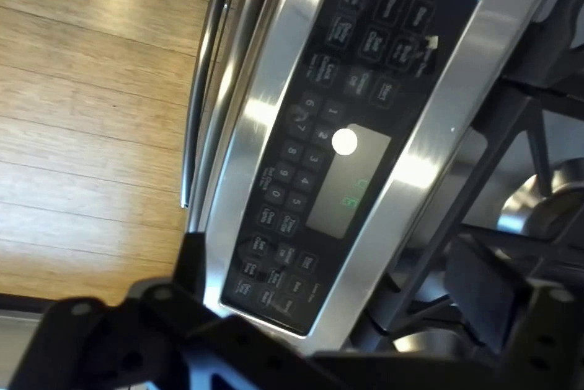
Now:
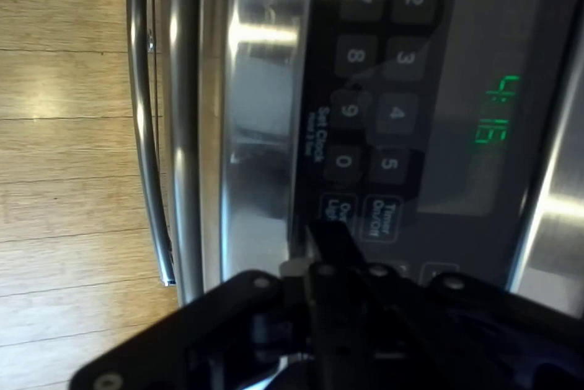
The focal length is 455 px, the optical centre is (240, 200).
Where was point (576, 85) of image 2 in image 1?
[384, 195]
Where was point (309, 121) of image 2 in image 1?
[264, 171]
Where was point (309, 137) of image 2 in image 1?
[262, 178]
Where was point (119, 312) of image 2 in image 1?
[140, 211]
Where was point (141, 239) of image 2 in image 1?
[173, 159]
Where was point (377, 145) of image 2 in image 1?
[293, 192]
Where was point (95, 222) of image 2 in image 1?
[140, 134]
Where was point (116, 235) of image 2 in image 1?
[154, 149]
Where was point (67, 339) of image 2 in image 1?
[94, 219]
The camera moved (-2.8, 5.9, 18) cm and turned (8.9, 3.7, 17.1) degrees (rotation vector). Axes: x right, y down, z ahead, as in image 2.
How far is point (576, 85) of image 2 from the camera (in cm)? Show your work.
Match in image 1: (384, 195)
Lens distortion: small
Corrected for the turn = (384, 195) rotated by (-8.9, -3.7, -17.1) degrees = (356, 227)
Shift in x = 356 - 576 = -220 px
Pixels from centre = 356 - 240 = 116 px
Depth = (focal length × move right - pixels from centre × move ahead) / shift = (455 × (-2.8) - 116 × 18) / (-220) = (-1274 - 2088) / (-220) = -3362 / (-220) = 15.3 cm
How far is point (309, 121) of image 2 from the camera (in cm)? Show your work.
Match in image 1: (264, 171)
Lens distortion: small
Corrected for the turn = (264, 171) rotated by (-8.9, -3.7, -17.1) degrees = (236, 239)
Shift in y = 239 - 121 = 118 px
Pixels from centre = 239 - 200 = 39 px
Depth = (focal length × move down - pixels from centre × move ahead) / shift = (455 × 5.9 - 39 × 18) / 118 = (2684.5 - 702) / 118 = 1982.5 / 118 = 16.8 cm
